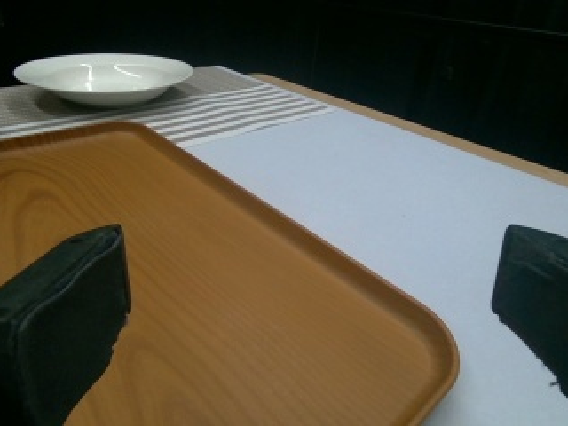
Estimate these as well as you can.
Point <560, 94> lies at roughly 116 cm from the camera.
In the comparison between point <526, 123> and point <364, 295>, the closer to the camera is point <364, 295>.
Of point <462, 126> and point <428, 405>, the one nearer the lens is point <428, 405>.
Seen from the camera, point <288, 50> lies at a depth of 133 cm.
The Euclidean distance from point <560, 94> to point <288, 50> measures 86 cm.
